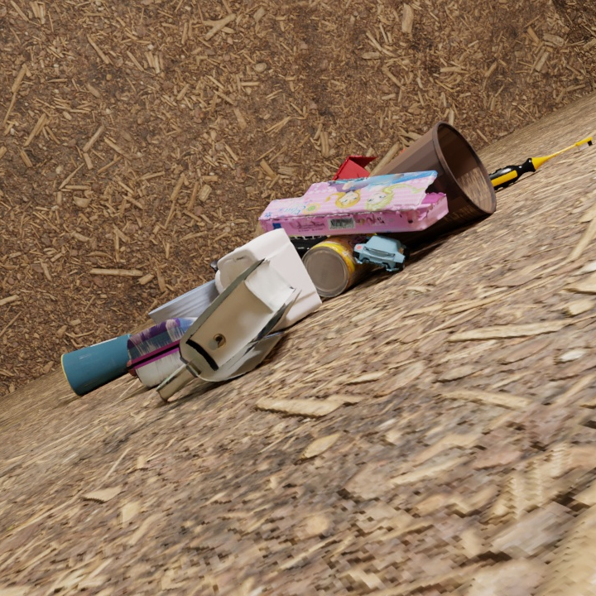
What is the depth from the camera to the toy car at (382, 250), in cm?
89.2
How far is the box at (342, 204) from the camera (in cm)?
93.4
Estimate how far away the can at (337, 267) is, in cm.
95.4
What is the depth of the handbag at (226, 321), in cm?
77.4
